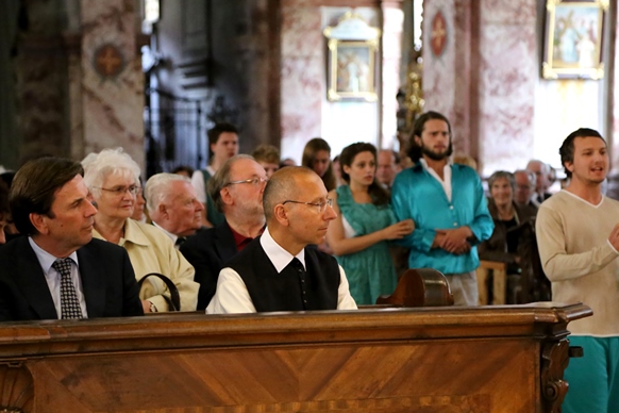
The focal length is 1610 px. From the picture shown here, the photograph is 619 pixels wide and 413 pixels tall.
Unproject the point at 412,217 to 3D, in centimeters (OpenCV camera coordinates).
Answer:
(61, 7, 949)

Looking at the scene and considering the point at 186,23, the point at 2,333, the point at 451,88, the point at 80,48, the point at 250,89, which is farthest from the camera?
the point at 186,23

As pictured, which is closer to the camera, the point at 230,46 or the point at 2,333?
the point at 2,333

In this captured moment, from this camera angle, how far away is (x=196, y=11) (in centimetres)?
3242

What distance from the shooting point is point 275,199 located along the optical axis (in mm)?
5718

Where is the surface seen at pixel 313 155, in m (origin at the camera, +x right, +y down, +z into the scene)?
(0.02, -0.34, 10.73)

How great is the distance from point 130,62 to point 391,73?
6.67m

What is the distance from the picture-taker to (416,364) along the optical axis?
4823 millimetres

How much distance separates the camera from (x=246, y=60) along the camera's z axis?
27.3 metres

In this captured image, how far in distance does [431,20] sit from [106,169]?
1169 cm

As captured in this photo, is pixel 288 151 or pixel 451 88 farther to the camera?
pixel 288 151

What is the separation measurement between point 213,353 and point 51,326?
1.61ft

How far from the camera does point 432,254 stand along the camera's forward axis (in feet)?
30.7

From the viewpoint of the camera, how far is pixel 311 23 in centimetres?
2526

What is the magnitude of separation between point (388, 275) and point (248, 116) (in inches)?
694

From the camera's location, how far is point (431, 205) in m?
9.45

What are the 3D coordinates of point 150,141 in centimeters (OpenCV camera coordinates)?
(-320, -131, 3230)

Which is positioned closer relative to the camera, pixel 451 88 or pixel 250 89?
pixel 451 88

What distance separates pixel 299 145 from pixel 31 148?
4.16 meters

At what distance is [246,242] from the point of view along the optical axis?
7347 mm

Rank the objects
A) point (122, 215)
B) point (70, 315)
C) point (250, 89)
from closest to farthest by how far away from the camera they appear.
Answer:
point (70, 315) → point (122, 215) → point (250, 89)

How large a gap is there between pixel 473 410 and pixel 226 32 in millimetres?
25030

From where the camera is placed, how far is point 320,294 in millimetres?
5676
